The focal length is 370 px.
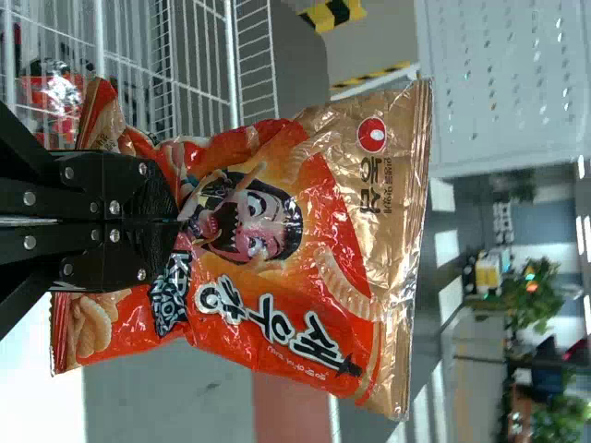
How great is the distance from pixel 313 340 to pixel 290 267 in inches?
1.44

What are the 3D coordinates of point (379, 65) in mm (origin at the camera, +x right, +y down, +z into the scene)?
(495, -949, 2235)

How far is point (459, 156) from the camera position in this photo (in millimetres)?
466

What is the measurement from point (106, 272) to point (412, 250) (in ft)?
0.406

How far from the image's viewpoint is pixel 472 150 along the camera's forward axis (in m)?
0.458

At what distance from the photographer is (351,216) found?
6.20 inches

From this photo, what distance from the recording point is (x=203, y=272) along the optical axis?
0.176 metres

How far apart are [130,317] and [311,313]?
3.97 inches

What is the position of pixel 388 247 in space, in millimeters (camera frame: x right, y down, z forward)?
(39, 12, 159)

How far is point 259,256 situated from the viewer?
0.525 feet

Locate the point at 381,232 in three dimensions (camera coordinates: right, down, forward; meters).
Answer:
(0.036, 0.006, 0.158)

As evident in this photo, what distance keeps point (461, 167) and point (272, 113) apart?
1.114 feet

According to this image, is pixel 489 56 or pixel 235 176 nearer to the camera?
pixel 235 176

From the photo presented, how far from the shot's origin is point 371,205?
15.8 centimetres

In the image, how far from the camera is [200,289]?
182 millimetres

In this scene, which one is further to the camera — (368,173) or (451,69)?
(451,69)

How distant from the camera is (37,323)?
0.376 m

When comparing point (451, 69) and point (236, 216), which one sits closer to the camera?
point (236, 216)

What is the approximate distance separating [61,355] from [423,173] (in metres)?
0.207

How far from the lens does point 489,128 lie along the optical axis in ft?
1.469

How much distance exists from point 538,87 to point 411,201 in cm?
37.9
